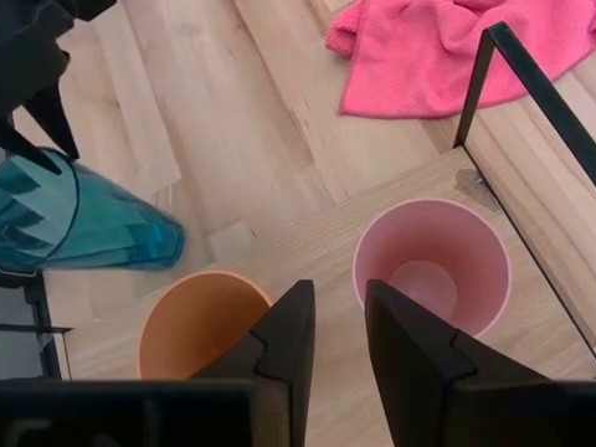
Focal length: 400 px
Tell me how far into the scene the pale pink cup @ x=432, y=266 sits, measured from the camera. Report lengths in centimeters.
About 31.2 centimeters from the camera.
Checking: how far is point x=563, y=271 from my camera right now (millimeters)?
I'd say 329 millimeters.
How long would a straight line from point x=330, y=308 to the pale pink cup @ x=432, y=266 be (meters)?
0.087 meters
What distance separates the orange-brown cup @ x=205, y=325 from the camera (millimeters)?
I'd estimate 268 millimeters.
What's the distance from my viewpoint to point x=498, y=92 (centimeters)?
The camera is 38.1 centimeters from point x=498, y=92.
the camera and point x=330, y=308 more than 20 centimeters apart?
Yep
